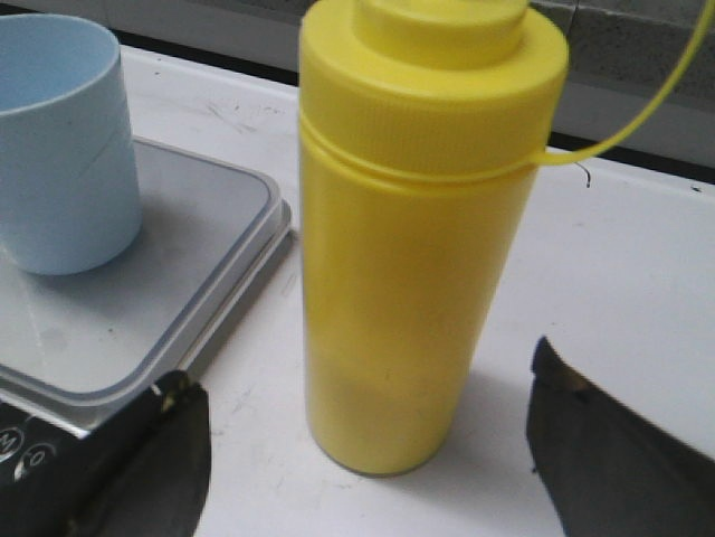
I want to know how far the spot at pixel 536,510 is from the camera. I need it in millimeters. approximately 212mm
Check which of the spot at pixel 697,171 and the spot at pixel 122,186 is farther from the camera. the spot at pixel 697,171
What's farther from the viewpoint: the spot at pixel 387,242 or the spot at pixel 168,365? the spot at pixel 168,365
